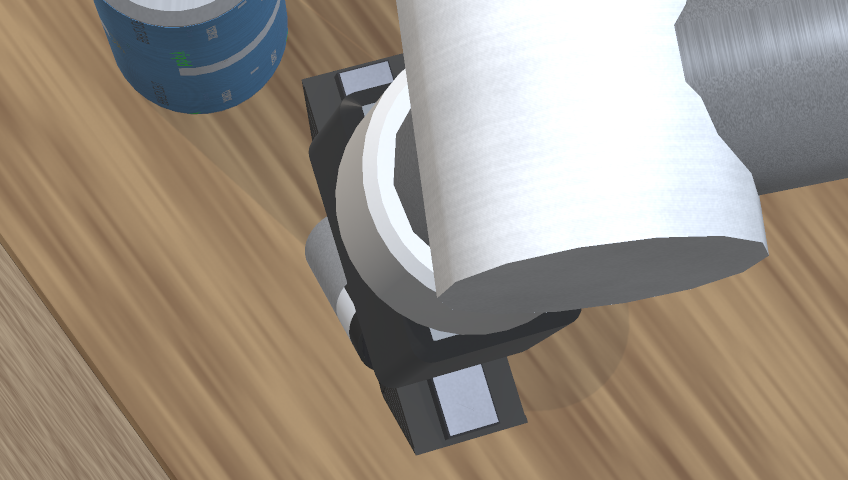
- 3D distance between the point at (x=82, y=173) and the point at (x=240, y=47) (cm): 9.8
- estimated 3D distance, the point at (x=143, y=66) to the point at (x=844, y=194) (cm): 26.1
- straight-line distance the point at (x=568, y=79) to the point at (x=484, y=138) (cm): 2.1
- range to the point at (x=844, y=194) (cm): 102.1
- camera range to the point at (x=143, y=66) (cm): 97.1
- closer to camera (the point at (x=484, y=138) vs the point at (x=499, y=421)): point at (x=484, y=138)
